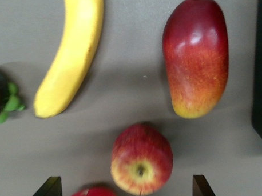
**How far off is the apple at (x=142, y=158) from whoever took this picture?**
approximately 22.5 cm

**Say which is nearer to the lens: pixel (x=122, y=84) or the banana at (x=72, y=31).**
the banana at (x=72, y=31)

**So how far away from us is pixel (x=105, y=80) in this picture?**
approximately 26.2 cm

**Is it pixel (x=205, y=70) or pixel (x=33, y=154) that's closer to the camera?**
pixel (x=205, y=70)

